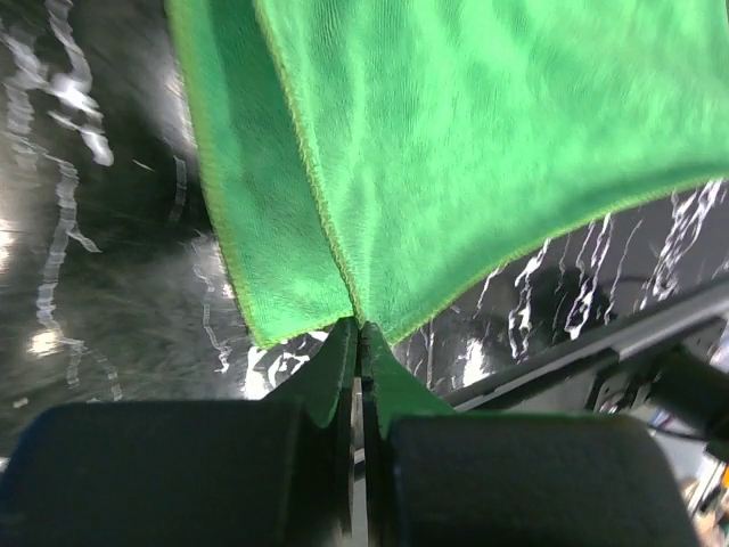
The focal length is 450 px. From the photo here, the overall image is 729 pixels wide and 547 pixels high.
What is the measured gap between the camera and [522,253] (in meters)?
0.270

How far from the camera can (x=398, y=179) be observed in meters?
0.194

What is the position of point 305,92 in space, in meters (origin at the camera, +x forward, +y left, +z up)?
(0.162, 0.022, 0.068)

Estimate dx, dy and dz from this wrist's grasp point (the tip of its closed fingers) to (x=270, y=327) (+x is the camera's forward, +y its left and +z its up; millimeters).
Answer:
(54, 42, -4)

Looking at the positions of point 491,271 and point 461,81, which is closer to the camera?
point 461,81

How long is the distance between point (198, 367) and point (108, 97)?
0.112m

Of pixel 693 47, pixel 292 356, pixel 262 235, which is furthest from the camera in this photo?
pixel 693 47

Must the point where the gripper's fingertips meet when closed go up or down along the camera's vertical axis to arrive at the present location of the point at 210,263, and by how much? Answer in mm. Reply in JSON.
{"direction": "up", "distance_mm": 25}

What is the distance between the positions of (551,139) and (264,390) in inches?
7.56

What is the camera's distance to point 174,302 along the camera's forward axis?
0.178m

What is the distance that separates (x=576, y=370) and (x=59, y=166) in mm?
374

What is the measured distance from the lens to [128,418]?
0.111 ft

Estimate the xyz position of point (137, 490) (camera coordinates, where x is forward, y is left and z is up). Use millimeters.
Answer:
(31, 16, -15)

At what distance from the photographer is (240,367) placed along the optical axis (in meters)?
0.206

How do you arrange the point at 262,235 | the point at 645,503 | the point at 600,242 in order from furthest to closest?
the point at 600,242 → the point at 262,235 → the point at 645,503

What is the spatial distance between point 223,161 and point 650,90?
0.750 feet

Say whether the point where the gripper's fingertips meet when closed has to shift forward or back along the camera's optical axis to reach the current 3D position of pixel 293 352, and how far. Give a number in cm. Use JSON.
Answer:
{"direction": "forward", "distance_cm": 6.8}

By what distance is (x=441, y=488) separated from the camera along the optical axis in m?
0.031

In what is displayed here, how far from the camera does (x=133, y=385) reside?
7.27 inches

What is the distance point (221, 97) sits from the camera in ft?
0.504

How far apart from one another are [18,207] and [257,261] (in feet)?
0.268

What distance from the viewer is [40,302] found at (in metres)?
0.155

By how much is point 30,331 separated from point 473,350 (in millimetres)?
232

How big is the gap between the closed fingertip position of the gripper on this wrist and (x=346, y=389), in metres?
0.061

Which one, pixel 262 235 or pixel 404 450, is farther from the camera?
pixel 262 235

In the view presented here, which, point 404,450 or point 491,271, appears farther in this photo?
point 491,271

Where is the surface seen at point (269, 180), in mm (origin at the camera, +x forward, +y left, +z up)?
(173, 38, 38)
